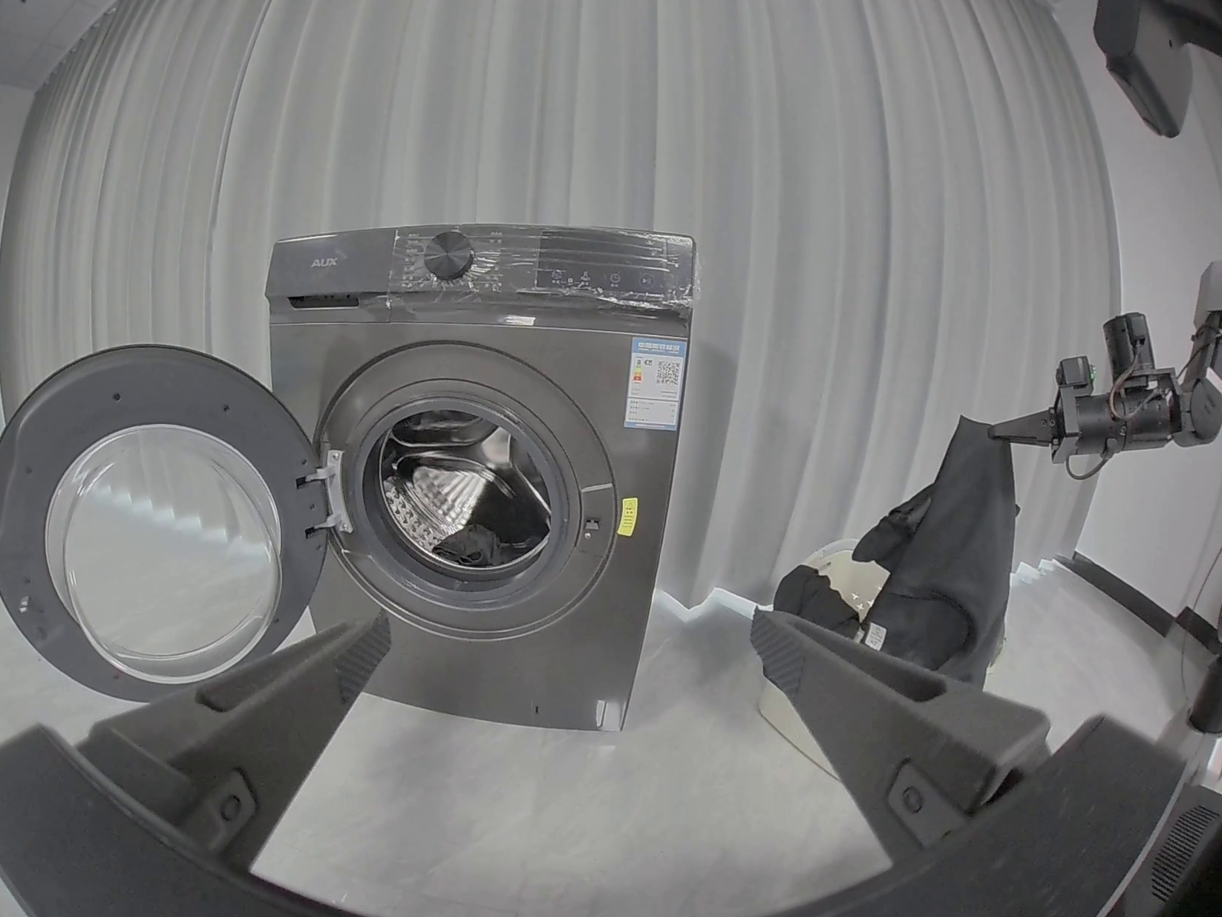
Q: Hey, how wide's the white label near (659,362)? Answer in a sentence.
A: It measures about 2.7 inches.
Q: Find the real distance, not the image one, between the white label near (659,362) and the machine near (456,461). Answer in a sentence.
A: My estimate is 20.4 inches.
Q: What depth would a depth sensor at the camera report for the machine near (456,461)? Tell me briefly.
A: Roughly 31.8 inches.
Q: What is the longest measurement of the white label near (659,362)? Answer in a sentence.
A: It measures roughly 4.3 inches.
